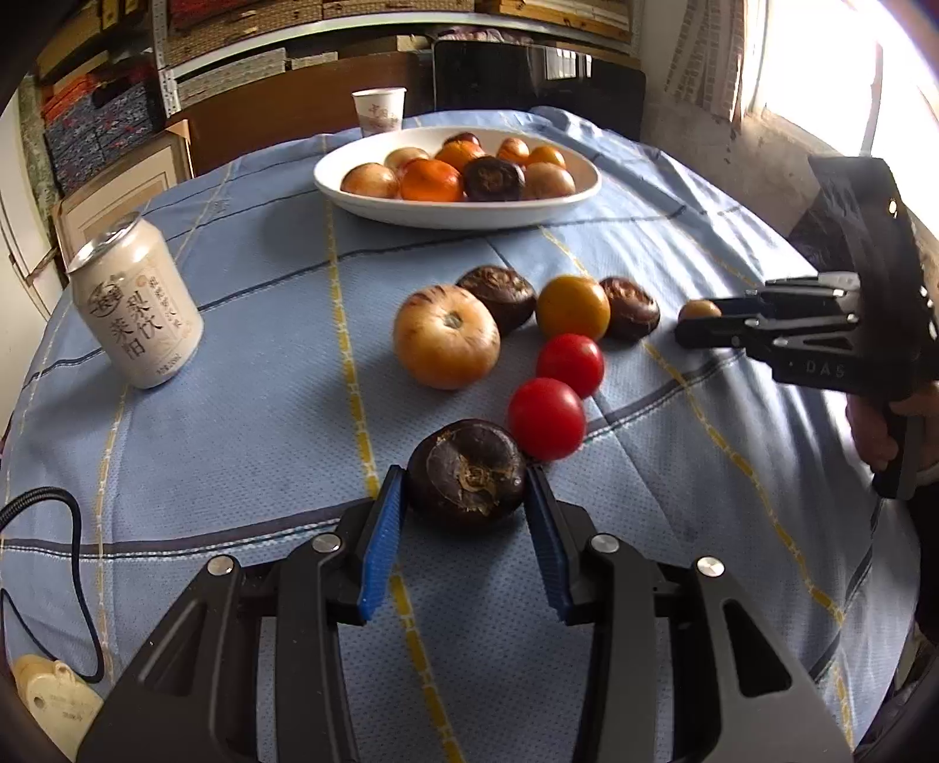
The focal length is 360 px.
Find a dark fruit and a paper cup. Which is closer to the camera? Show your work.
Dark fruit: pixel (468, 470), depth ≈ 11.1 cm
Paper cup: pixel (380, 107), depth ≈ 35.9 cm
Comparison: 11.1 < 35.9
Closer to the camera: dark fruit
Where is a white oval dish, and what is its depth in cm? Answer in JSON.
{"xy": [461, 215], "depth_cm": 20.8}
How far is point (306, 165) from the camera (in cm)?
37.2
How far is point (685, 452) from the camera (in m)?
0.14
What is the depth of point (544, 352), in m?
0.15
